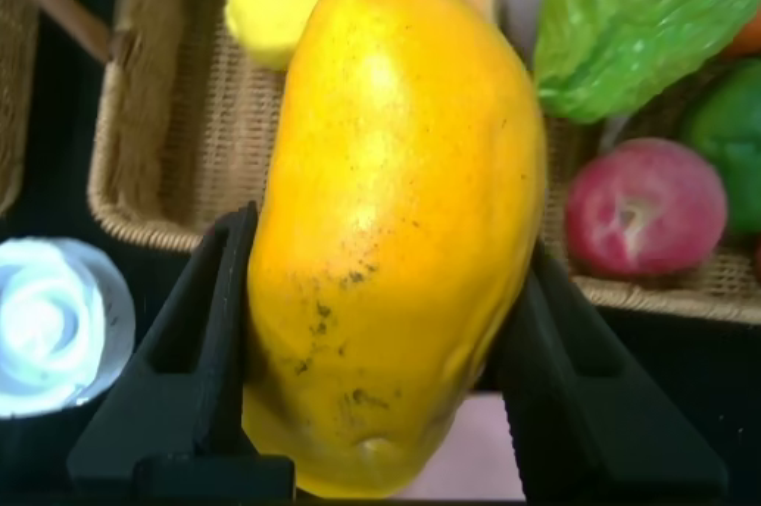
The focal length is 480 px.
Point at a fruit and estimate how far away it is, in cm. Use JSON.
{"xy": [393, 228], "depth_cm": 8.4}
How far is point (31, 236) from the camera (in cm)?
30.1
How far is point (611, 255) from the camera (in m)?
0.227
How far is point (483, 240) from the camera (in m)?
0.086
